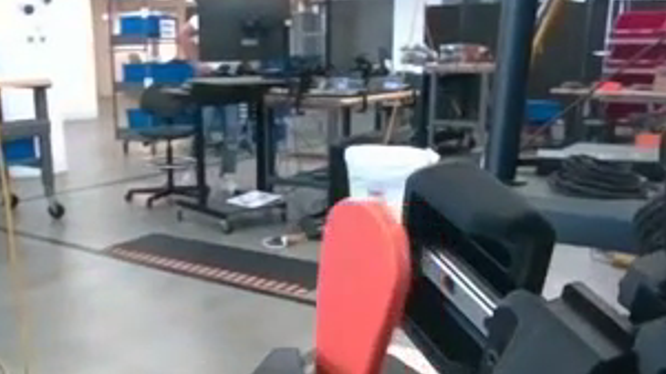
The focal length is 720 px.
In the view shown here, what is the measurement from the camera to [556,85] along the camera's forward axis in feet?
18.801

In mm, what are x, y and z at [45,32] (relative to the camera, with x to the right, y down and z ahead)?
(-2319, -1243, 5708)

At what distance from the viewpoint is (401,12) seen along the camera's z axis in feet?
19.142

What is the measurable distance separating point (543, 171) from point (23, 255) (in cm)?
359.2

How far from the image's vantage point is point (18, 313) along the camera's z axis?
3157 millimetres

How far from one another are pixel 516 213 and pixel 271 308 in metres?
3.173

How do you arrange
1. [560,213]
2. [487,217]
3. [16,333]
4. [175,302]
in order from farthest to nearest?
[175,302] > [16,333] > [560,213] > [487,217]

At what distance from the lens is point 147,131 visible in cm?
522.2

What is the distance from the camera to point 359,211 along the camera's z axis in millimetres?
108

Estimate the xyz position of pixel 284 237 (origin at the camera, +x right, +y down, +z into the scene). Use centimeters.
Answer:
(-31.0, 32.0, 443.0)

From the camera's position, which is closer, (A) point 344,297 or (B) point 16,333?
(A) point 344,297

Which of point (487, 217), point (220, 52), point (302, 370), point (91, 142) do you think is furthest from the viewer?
point (91, 142)

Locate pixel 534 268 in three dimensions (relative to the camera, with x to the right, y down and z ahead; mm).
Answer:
(56, 23, 205)

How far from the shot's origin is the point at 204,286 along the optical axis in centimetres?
358.6

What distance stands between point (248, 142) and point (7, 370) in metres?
3.028

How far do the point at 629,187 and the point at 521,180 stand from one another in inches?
5.68

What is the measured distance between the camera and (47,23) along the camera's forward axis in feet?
18.754

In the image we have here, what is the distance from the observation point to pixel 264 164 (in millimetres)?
4950

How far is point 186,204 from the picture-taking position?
195.00 inches

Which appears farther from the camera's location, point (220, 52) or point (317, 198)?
point (317, 198)

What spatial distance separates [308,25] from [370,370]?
574.6 centimetres

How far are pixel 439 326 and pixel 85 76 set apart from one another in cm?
614.9

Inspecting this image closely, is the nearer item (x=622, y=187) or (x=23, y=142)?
(x=622, y=187)
